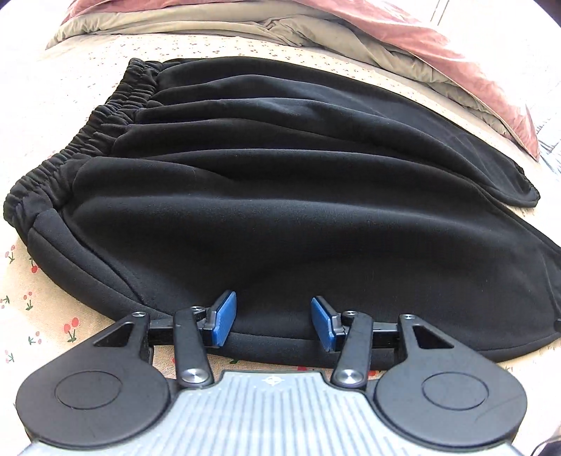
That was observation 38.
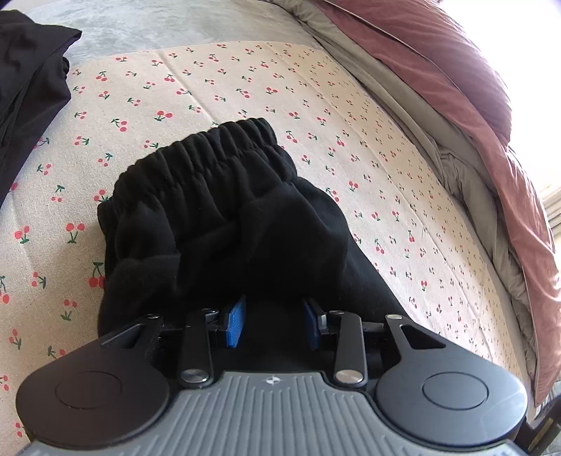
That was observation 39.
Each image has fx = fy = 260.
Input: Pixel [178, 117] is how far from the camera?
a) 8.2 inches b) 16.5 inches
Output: a)
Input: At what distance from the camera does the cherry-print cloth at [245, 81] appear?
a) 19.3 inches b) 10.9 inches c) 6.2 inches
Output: b)
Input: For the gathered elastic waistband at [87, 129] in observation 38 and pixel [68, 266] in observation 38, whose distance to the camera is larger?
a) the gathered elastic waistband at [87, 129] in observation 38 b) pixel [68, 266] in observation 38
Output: a)
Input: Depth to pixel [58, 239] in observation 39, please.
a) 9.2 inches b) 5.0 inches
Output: b)
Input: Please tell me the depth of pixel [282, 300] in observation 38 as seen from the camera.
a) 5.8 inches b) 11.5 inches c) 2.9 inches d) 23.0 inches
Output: a)
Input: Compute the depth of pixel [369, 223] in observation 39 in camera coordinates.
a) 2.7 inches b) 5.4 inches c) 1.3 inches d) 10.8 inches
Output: d)
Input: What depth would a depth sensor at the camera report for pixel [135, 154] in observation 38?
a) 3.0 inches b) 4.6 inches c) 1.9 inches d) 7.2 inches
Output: d)
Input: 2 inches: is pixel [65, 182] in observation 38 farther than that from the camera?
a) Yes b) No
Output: a)
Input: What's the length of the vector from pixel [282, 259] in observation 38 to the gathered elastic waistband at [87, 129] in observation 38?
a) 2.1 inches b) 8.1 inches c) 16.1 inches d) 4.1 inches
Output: b)
